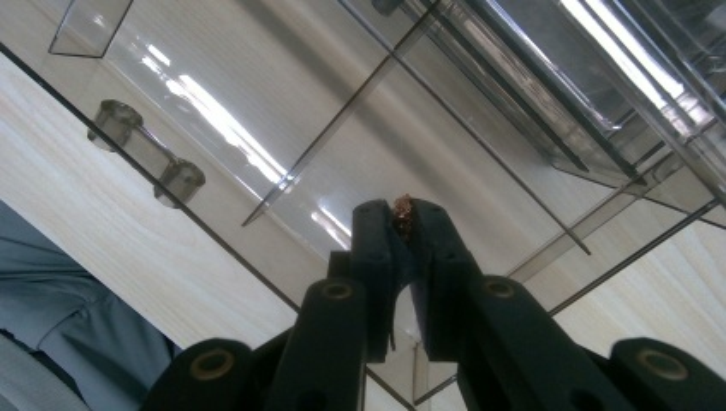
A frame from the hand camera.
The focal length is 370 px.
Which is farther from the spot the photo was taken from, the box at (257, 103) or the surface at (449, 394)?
surface at (449, 394)

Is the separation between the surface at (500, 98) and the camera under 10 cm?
No

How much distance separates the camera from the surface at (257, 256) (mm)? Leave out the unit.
108

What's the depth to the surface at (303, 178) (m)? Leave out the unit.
0.191

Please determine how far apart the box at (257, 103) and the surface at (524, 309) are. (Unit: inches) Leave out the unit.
6.2

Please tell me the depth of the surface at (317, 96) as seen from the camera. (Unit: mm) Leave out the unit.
179

